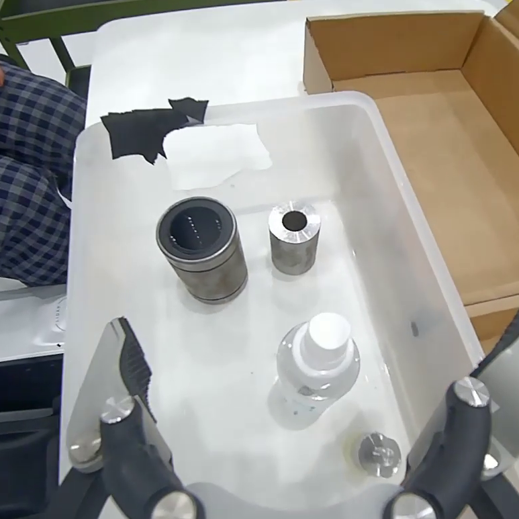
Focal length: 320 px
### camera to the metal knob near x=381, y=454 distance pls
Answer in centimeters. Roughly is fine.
It's 20 centimeters away.

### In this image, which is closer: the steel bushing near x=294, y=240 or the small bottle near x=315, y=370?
That's the small bottle.

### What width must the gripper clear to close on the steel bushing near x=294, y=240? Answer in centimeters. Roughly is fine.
I'd estimate 4 centimeters.

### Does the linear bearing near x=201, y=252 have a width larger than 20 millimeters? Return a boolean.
true

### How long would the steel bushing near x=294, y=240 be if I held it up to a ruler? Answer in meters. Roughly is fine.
Probably 0.06 meters.

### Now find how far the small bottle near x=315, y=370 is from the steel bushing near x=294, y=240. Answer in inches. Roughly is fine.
Roughly 5 inches.

